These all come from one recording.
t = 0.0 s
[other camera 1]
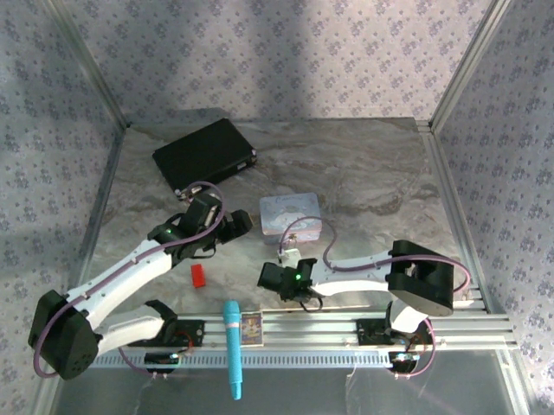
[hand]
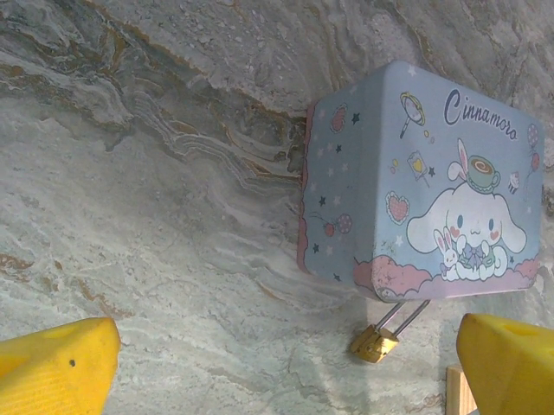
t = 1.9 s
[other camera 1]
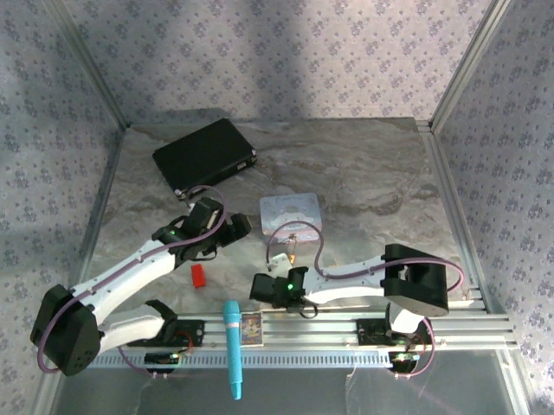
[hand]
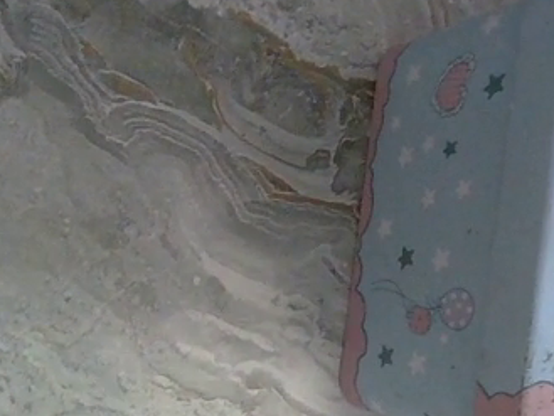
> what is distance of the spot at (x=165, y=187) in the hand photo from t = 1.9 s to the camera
Approximately 18.8 centimetres.
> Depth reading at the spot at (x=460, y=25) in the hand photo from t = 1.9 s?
Approximately 20.0 centimetres.
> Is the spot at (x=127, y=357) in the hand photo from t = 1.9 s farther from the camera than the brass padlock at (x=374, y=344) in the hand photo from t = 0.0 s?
No.
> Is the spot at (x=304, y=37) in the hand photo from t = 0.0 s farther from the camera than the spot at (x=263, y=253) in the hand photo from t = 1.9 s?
Yes.
